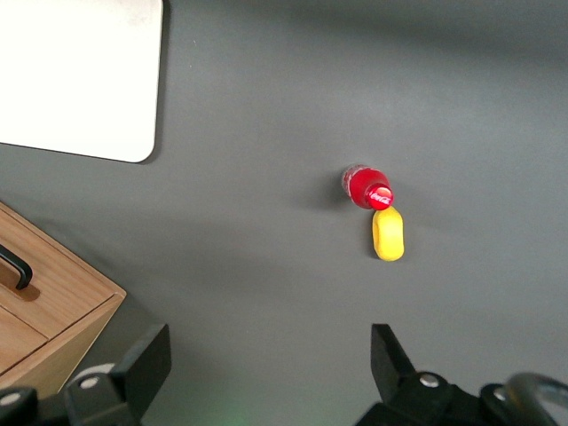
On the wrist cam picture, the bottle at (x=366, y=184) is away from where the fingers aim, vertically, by 5.6 cm up.
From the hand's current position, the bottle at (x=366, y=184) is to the right.
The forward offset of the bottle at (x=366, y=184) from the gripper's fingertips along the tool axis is 25.4 cm.
